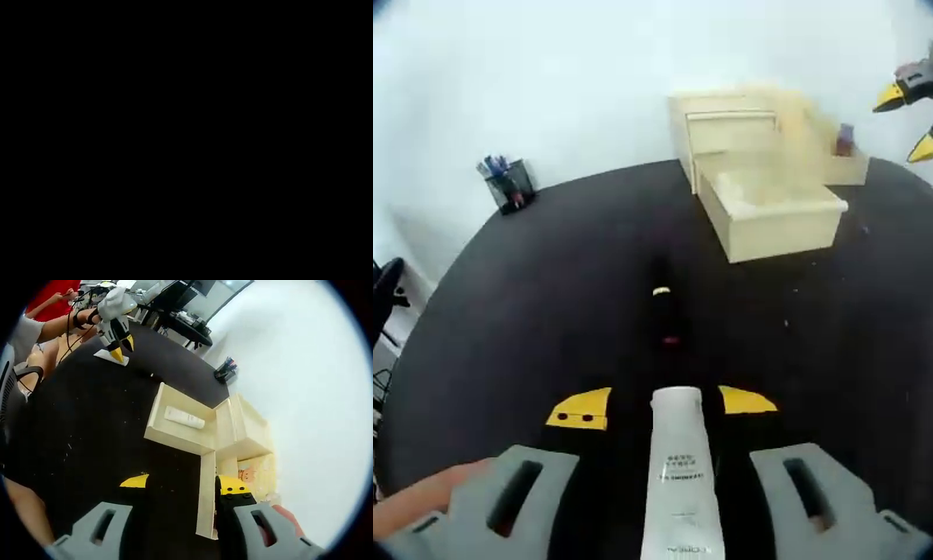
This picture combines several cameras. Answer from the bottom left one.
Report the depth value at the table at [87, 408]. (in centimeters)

The table at [87, 408] sits about 20.0 cm away.

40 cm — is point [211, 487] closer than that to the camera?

Yes.

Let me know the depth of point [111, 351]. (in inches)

The camera is 9.2 in from point [111, 351].

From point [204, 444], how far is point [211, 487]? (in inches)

roughly 4.9 in

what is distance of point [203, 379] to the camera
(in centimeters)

That's 55.1 cm.

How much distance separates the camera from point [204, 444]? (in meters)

Roughly 0.333 m.

